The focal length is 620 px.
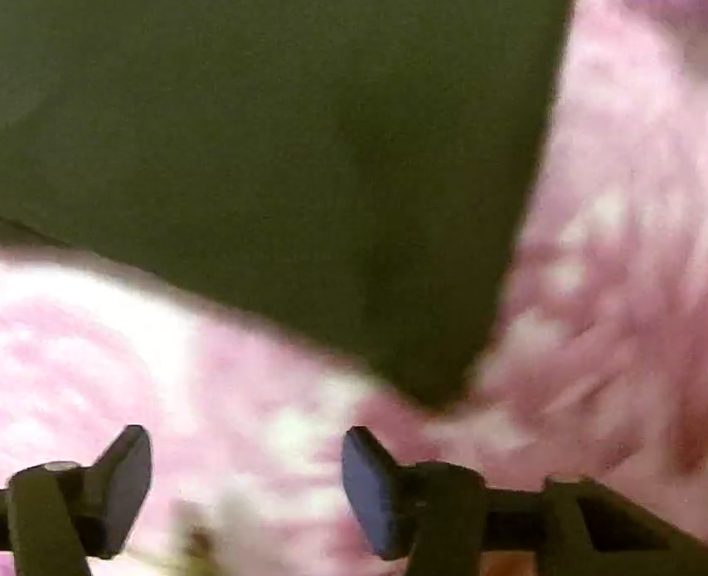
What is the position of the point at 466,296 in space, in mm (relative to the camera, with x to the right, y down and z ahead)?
(42, 3, 226)

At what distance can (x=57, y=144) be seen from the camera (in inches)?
10.52

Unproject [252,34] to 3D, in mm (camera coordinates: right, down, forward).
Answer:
(-45, -120, 273)

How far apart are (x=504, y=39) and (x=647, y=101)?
6.9cm

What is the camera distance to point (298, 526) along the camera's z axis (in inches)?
8.14

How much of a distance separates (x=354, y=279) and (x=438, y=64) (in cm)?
10.4

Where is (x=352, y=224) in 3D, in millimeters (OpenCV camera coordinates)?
(0, -24, 237)

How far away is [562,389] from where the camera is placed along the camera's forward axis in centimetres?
21.5

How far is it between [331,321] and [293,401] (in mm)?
32

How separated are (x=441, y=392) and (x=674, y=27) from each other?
0.674 feet

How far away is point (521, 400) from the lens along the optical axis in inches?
8.49

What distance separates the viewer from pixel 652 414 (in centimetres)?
20.9

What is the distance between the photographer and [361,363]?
221 millimetres

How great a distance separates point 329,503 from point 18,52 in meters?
0.28

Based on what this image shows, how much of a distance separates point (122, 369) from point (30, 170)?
11.3 cm

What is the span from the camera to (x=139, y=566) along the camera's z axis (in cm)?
20.8

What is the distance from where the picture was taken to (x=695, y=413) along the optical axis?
0.21 meters

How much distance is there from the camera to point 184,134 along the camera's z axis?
0.857ft
